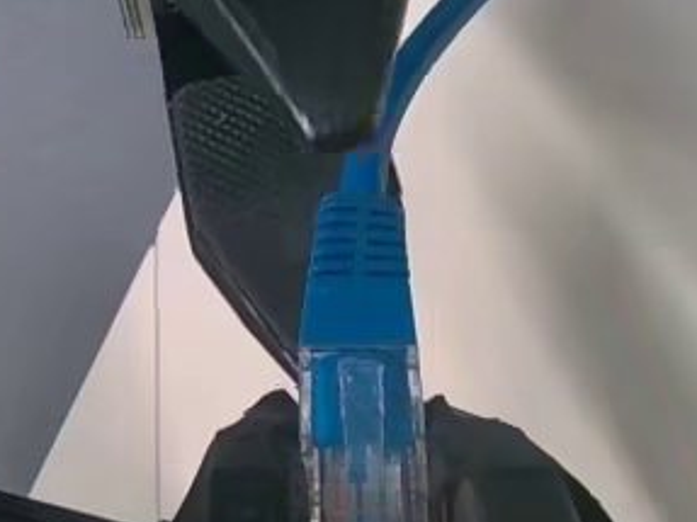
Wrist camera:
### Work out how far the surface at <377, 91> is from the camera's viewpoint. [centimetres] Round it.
7 centimetres

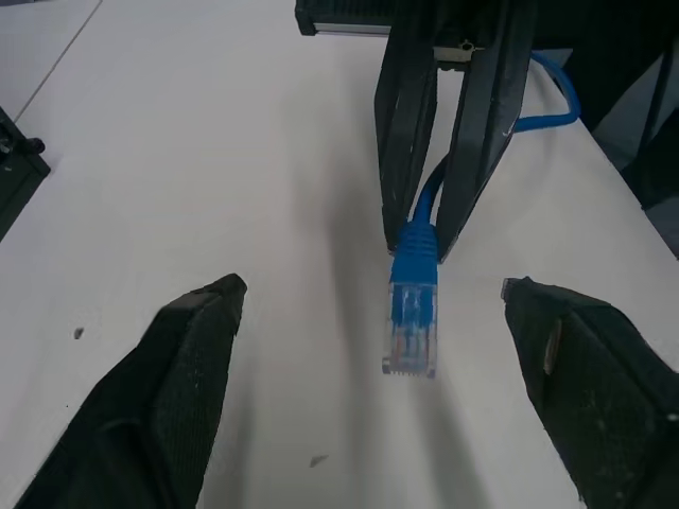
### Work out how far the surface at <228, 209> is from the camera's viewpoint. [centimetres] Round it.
23 centimetres

